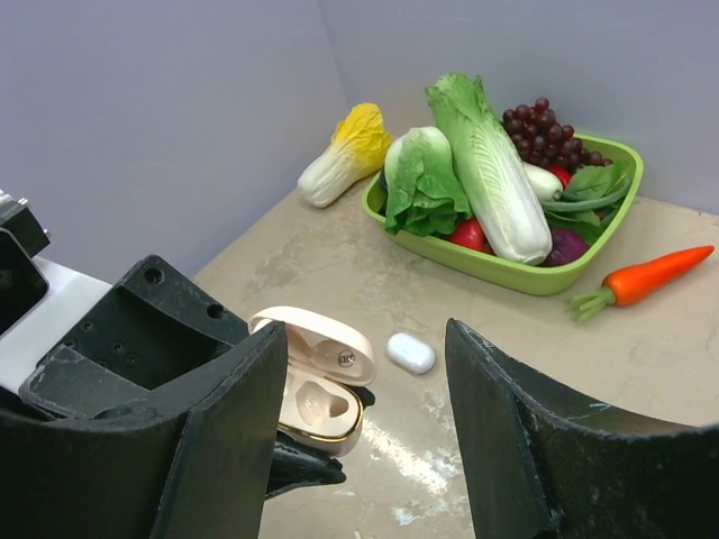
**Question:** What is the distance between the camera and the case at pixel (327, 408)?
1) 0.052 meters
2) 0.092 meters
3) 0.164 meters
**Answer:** 3

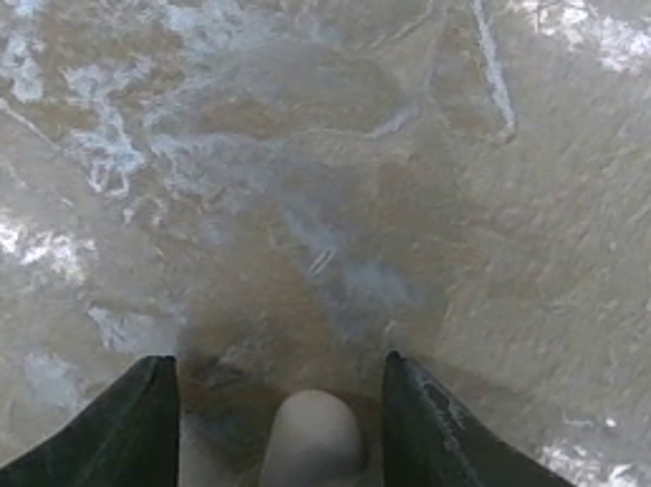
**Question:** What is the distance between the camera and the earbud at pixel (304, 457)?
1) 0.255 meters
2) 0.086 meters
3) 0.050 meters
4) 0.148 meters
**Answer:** 4

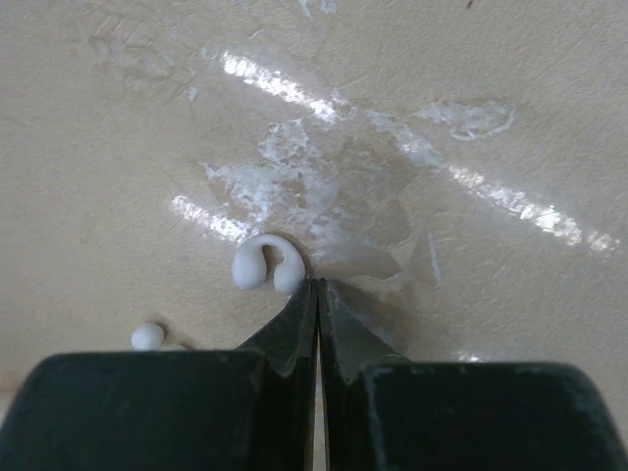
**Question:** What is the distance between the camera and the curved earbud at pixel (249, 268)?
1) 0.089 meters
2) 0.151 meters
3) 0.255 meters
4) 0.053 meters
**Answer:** 2

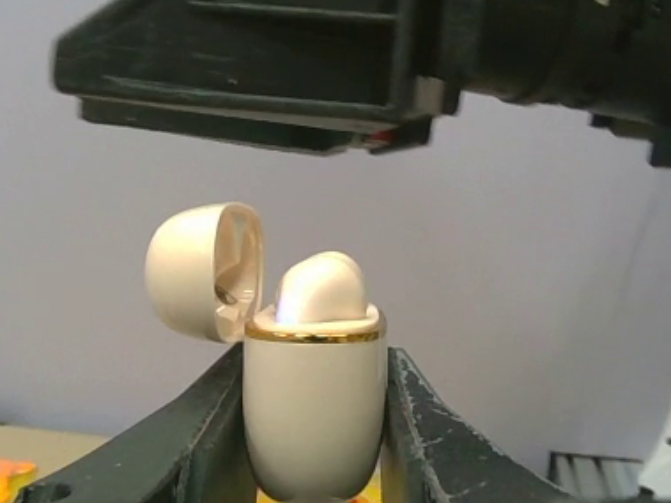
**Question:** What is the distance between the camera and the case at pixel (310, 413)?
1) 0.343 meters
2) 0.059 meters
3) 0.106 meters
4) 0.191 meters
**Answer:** 3

